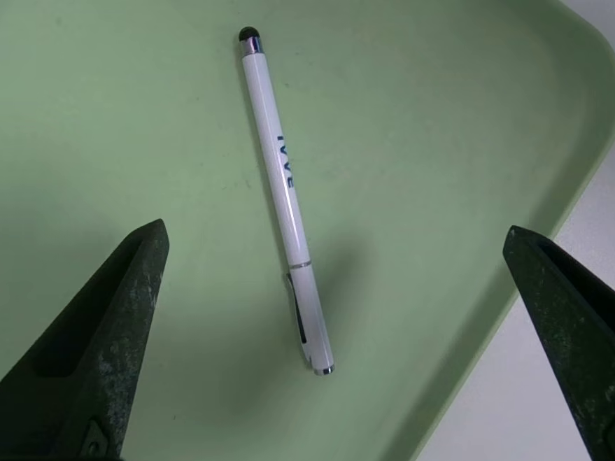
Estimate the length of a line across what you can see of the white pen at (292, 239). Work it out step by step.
Real size ≈ 14.1 cm
Endpoints: (246, 27), (322, 375)
Apparent size = sqrt((322 - 246)^2 + (375 - 27)^2) = 356 px
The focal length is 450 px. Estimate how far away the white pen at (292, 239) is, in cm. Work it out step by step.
Distance = focal length * real size / apparent size = 450 * 14.1 / 356 = 17.8 cm
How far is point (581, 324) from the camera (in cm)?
8.9
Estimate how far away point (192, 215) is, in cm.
18.3
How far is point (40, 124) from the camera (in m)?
0.175
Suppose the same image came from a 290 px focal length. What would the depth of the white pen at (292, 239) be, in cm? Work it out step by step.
Distance = focal length * real size / apparent size = 290 * 14.1 / 356 = 11.5 cm
